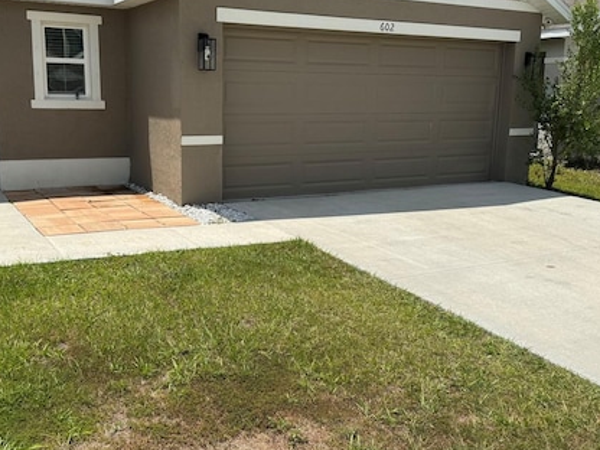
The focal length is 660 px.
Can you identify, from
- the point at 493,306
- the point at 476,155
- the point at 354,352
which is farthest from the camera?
the point at 476,155

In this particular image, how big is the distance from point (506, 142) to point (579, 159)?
460cm

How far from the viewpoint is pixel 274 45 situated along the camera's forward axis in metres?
9.23

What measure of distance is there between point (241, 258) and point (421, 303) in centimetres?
180

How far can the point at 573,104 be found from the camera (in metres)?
11.0

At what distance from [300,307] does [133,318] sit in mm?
1251

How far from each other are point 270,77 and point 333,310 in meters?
5.07

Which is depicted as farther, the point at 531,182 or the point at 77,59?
the point at 531,182

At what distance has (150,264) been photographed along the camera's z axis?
5.90 m

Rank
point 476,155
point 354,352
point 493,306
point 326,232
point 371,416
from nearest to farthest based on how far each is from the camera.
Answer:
point 371,416, point 354,352, point 493,306, point 326,232, point 476,155

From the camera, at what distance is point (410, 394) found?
3830 millimetres

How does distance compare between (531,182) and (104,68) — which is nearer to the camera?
(104,68)

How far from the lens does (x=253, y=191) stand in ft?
31.1

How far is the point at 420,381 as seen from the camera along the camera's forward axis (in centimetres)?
398

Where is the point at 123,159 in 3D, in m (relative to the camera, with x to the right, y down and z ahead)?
(-2.84, -1.05, 10.47)

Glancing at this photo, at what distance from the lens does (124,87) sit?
33.5ft

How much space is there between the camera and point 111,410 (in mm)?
3463

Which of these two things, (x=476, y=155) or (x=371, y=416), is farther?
(x=476, y=155)

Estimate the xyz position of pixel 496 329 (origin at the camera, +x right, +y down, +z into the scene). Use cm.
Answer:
(142, 75, 493)

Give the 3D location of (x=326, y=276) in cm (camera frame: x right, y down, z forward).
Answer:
(23, 45, 590)

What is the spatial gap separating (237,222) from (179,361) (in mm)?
4055

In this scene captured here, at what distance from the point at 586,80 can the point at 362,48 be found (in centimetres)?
374

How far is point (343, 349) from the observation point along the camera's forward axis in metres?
4.33
